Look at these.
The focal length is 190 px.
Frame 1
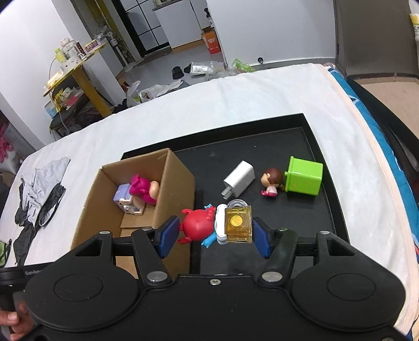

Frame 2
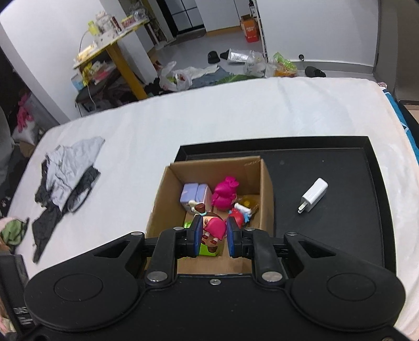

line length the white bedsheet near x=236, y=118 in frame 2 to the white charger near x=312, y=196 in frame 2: 28 cm
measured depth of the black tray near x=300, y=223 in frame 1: 25 cm
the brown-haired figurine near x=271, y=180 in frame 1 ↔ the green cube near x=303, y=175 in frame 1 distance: 5 cm
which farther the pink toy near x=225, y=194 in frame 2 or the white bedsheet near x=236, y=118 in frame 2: the white bedsheet
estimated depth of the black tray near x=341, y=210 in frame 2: 27 cm
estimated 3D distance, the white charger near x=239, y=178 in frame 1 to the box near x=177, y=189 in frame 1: 9 cm
